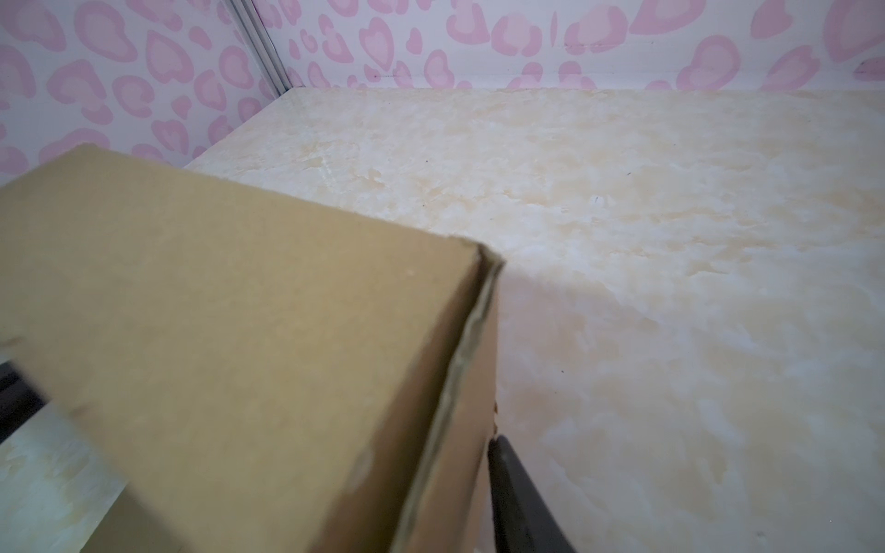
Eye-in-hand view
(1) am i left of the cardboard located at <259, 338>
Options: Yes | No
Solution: No
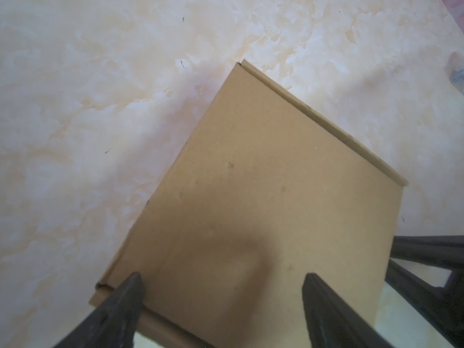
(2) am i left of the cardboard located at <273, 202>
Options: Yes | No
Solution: Yes
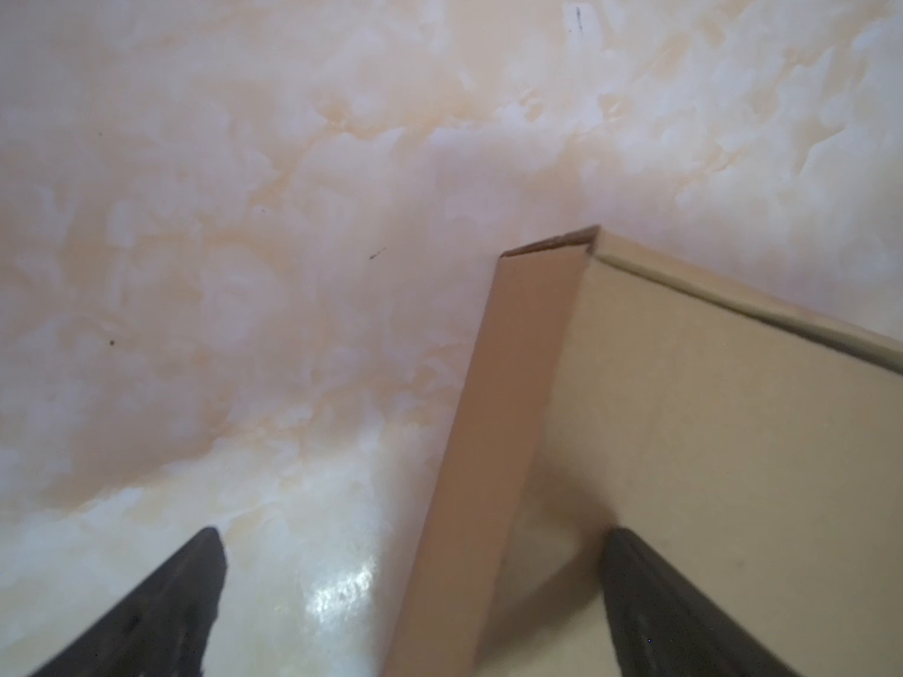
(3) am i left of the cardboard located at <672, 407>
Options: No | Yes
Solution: Yes
